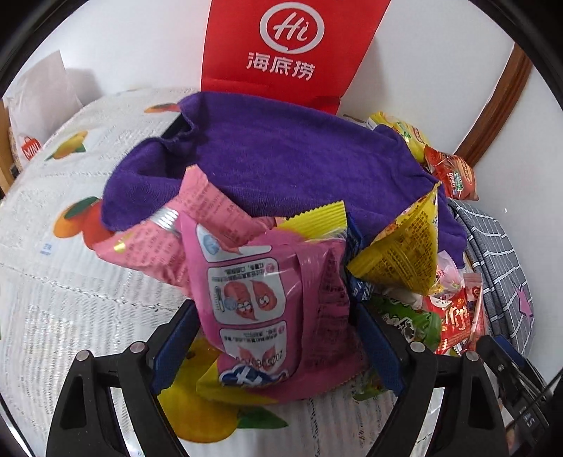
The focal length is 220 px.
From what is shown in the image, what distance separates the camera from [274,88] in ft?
0.857

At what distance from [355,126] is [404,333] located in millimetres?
295

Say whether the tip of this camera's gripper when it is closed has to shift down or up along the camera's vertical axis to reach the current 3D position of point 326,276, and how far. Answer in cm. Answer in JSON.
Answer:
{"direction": "up", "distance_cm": 2.1}

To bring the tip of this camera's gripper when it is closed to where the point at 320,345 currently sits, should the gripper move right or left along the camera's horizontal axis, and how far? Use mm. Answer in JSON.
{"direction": "right", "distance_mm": 22}

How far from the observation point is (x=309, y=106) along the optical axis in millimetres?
292

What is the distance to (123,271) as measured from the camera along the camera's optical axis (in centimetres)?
11.9

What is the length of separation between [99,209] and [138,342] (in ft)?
0.456

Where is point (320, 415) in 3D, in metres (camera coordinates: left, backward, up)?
(-0.026, -0.098, -0.103)

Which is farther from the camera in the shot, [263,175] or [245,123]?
[245,123]

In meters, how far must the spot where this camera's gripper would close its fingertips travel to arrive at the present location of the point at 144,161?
0.139

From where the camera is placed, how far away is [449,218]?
203 mm

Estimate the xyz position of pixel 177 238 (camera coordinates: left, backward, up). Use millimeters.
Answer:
(44, -87, 2)

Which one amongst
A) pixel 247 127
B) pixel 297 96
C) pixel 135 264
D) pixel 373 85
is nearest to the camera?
pixel 135 264

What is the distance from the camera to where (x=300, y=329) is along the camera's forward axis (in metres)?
0.081

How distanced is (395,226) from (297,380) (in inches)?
3.71

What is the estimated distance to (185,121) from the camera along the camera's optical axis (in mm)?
185

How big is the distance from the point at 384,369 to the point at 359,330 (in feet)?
0.097

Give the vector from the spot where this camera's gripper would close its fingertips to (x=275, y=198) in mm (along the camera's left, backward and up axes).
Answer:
(2, -9, 65)

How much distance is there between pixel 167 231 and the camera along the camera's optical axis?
87 mm

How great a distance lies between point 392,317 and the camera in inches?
4.46

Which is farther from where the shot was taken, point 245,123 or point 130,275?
point 245,123

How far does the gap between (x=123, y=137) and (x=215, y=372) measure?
28.1cm

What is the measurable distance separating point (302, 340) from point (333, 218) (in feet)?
0.210

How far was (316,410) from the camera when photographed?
0.329 ft

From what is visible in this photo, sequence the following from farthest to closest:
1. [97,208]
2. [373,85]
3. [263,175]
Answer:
[373,85] → [263,175] → [97,208]

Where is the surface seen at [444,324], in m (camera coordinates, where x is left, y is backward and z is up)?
(-0.133, -0.125, -0.064)

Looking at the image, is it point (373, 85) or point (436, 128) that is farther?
point (436, 128)
